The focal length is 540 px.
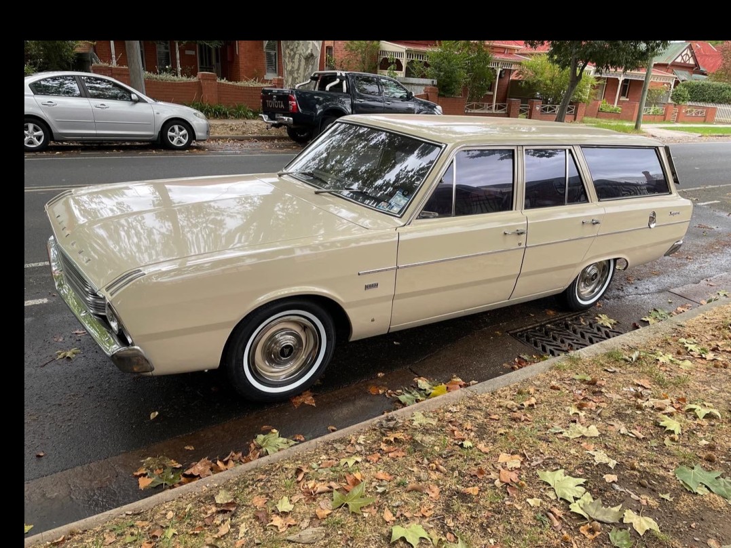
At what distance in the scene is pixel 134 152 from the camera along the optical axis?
12.4 meters

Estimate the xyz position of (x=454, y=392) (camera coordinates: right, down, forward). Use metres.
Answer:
(0.61, 0.81, 3.66)

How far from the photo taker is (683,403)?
371 cm

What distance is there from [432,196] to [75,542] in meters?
2.94

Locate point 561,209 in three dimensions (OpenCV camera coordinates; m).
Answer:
(1.69, -0.55, 4.62)

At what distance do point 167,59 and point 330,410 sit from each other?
1063 inches

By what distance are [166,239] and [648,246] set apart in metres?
4.68

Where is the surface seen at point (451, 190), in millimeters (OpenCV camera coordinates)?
(645, -626, 4039)

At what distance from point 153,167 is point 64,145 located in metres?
3.70

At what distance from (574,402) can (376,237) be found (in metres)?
1.75

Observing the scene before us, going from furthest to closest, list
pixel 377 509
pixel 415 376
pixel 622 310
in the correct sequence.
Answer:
pixel 622 310 > pixel 415 376 > pixel 377 509

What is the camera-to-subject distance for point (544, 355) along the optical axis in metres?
4.60

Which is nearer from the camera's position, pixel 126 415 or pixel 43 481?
pixel 43 481

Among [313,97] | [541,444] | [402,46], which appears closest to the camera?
[541,444]

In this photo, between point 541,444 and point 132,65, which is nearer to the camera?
point 541,444

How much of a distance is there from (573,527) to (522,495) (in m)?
0.27

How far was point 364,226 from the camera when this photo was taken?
144 inches

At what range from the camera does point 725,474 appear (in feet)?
9.80

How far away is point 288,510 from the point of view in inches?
99.8

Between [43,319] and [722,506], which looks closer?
[722,506]

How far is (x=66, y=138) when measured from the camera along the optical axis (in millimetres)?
11653

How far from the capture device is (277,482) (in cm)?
272

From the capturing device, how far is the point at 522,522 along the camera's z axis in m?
2.58
